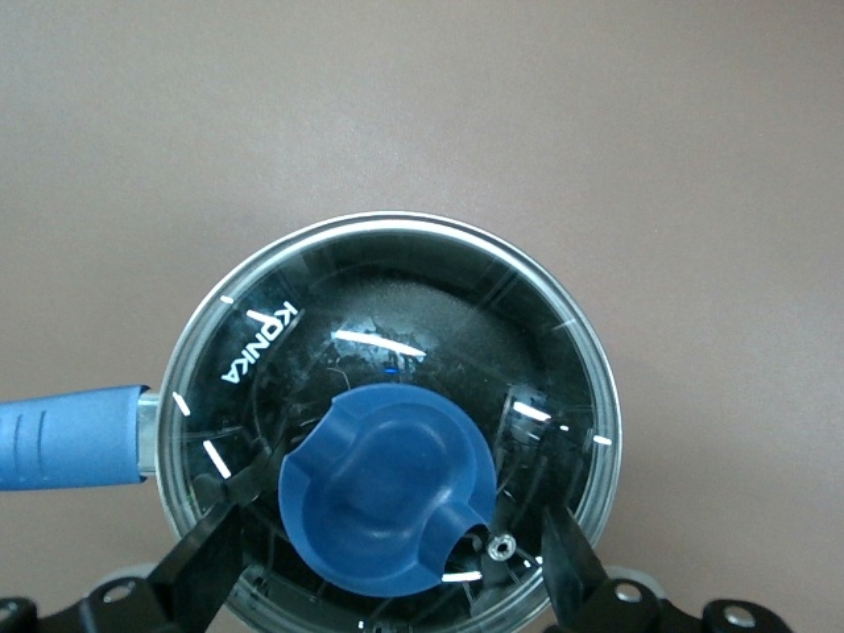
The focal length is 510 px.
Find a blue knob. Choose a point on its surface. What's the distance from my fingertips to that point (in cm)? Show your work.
Where the fingertips would meet: pixel (394, 515), depth ≈ 16.4 cm
Blue knob: pixel (384, 491), depth ≈ 14.7 cm
Forward = object depth - fingertip depth = 14.7 - 16.4 = -1.7 cm
Right of the fingertips ≈ -0.2 cm
Down from the fingertips ≈ -1.4 cm
Total distance = √(forward² + right² + down²) = √((-1.7)² + (-0.2)² + (-1.4)²) = 2.2 cm
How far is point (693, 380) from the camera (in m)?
0.283
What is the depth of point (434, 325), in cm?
18.7
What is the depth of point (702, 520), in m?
0.286
